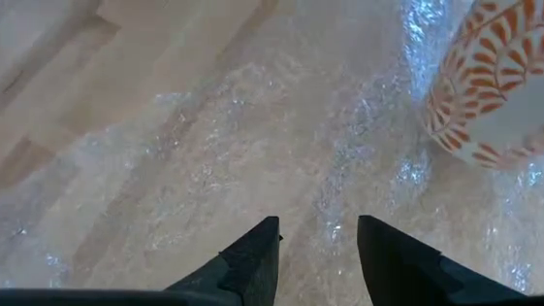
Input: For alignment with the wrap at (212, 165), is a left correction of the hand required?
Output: Yes
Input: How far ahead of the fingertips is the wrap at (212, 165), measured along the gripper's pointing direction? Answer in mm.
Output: 94 mm
